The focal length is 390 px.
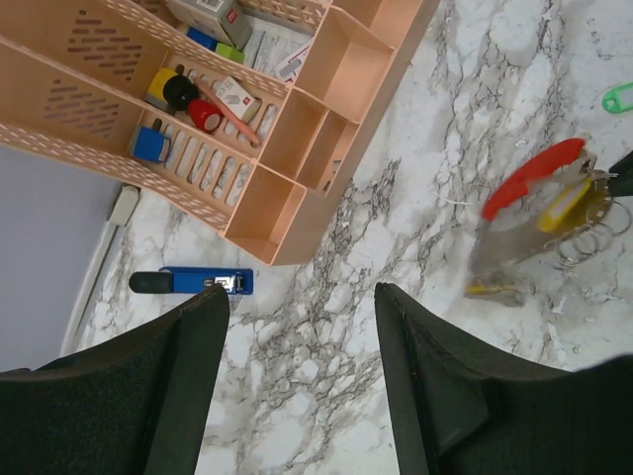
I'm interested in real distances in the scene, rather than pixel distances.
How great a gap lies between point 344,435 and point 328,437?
0.020 m

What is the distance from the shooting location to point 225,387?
0.489 metres

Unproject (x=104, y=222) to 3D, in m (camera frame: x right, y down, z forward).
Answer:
(-0.326, -0.031, 0.582)

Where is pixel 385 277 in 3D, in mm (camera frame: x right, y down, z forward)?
(70, 37, 415)

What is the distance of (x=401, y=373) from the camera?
0.347 ft

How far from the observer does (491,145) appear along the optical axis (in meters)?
0.379

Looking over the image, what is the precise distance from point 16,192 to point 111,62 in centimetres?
19.4

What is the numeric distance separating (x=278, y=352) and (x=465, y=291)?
0.225m

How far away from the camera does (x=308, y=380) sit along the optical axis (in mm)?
445

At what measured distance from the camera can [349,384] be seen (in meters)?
0.426

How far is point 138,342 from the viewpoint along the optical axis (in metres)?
0.086

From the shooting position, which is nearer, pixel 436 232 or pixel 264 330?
pixel 436 232

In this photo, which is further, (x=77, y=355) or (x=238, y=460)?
(x=238, y=460)

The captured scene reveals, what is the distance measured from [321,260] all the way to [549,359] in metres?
0.244

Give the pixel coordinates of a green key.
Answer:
(618, 97)

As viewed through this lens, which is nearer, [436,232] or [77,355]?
[77,355]

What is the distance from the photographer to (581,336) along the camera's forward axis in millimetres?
345

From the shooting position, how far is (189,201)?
1.513 ft
